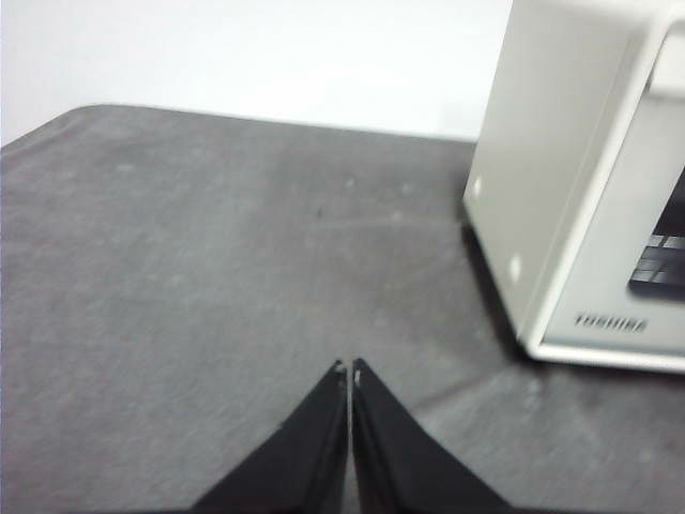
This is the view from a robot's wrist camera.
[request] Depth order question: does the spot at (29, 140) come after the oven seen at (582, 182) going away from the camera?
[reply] Yes.
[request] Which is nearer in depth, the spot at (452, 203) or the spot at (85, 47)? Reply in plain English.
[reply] Between the spot at (452, 203) and the spot at (85, 47), the one closer to the camera is the spot at (452, 203).
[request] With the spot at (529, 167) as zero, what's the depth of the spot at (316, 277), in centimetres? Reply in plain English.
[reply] Behind the spot at (529, 167), at a greater camera distance, sits the spot at (316, 277), by 7cm.
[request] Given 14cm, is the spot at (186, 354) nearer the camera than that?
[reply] No.
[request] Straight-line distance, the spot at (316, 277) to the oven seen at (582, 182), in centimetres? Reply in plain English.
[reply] Measured point to point, the spot at (316, 277) and the oven seen at (582, 182) are 20cm apart.
